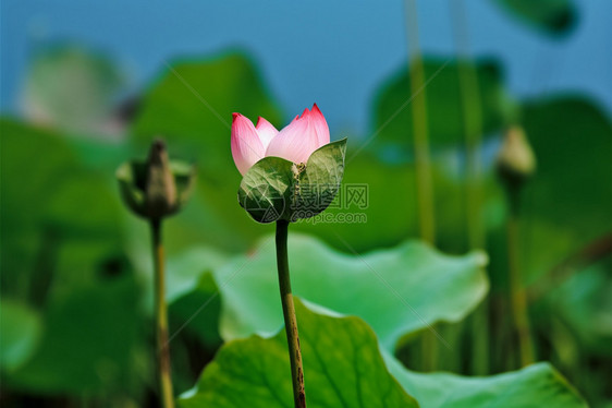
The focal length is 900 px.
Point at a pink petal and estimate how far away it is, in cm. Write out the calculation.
Pixel: (245, 143)
Endpoints: (239, 114), (247, 170)
Size in the image = √((247 − 239)² + (170 − 114)²) = 57 px
Physical size ≈ 5.7 cm
Depth = focal length × physical size ÷ size in the image = 900 × 5.7 ÷ 57 = 90.0 cm
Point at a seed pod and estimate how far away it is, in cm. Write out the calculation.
Pixel: (156, 183)
Endpoints: (121, 191), (194, 175)
Size in the image = √((194 − 121)² + (191 − 175)²) = 75 px
Physical size ≈ 9.8 cm
Depth = focal length × physical size ÷ size in the image = 900 × 9.8 ÷ 75 = 117.6 cm
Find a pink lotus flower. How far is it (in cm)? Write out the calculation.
Pixel: (278, 141)
Endpoints: (232, 146), (328, 130)
Size in the image = √((328 − 232)² + (146 − 130)²) = 97 px
Physical size ≈ 9.6 cm
Depth = focal length × physical size ÷ size in the image = 900 × 9.6 ÷ 97 = 89.1 cm
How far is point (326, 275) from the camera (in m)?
1.49
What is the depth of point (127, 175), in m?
1.21
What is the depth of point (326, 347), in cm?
105.2
